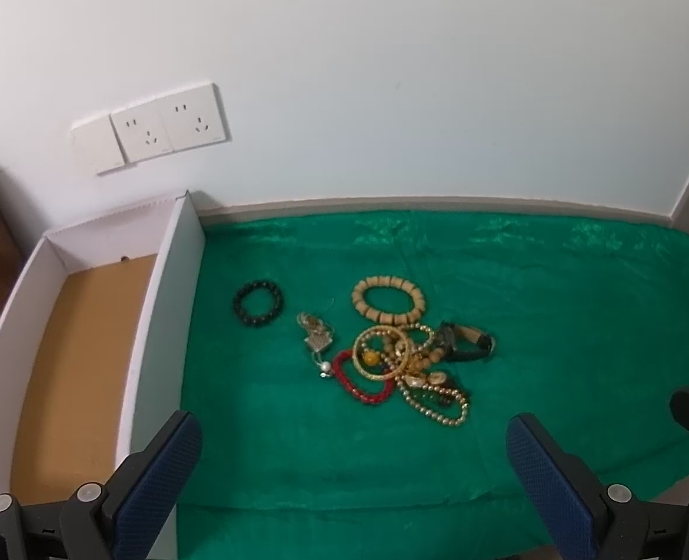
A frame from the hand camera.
Q1. how far pixel (613, 56) from pixel (304, 109)
a) 9.0 in b) 18.8 in
A1. b) 18.8 in

Q2. Assess if pixel (613, 56) is at a larger distance from the camera than pixel (590, 113).
a) Yes b) No
A2. b) No

Q3. What distance is there between pixel (617, 109) and pixel (280, 9)?
a) 20.5 in b) 14.3 in
A3. a) 20.5 in

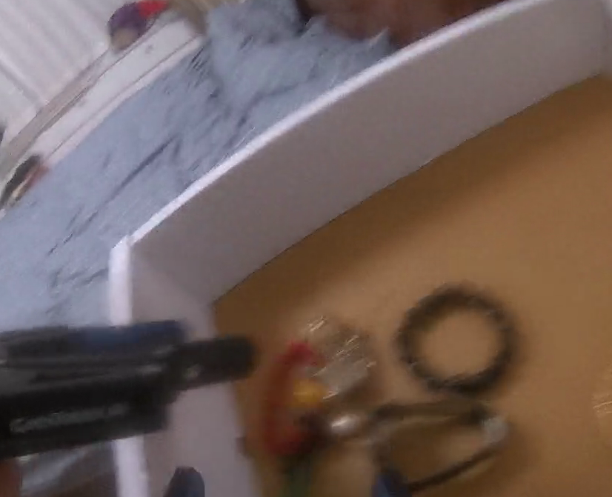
Q4. how far pixel (12, 92) from pixel (543, 27)
a) 154.9 in b) 235.8 in
A4. a) 154.9 in

Q5. Assess if pixel (72, 458) is at a larger distance from the camera than pixel (287, 317).
a) Yes b) No
A5. a) Yes

Q6. What distance is there between pixel (192, 229) and pixel (147, 467)?
a) 14.5 in b) 7.5 in
A6. b) 7.5 in

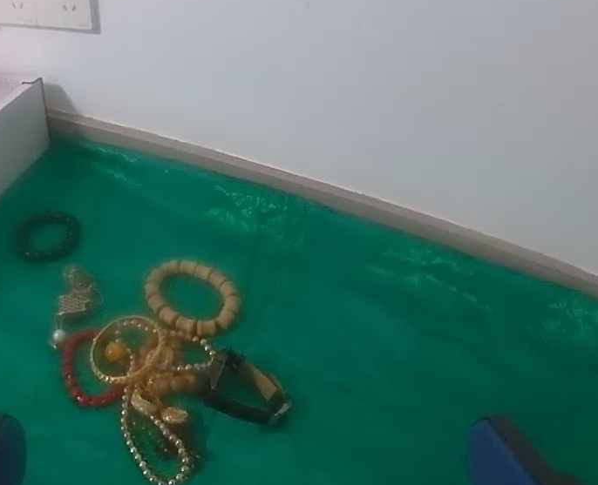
Q7. how far pixel (8, 233) from pixel (198, 40)
a) 11.3 in b) 6.3 in
A7. a) 11.3 in

Q8. Assess if pixel (16, 348) is at a larger distance from the camera than pixel (198, 40).
a) Yes b) No
A8. b) No

Q9. What distance is there between pixel (22, 71) and pixel (108, 429)?
a) 36.8 in b) 18.7 in
A9. b) 18.7 in

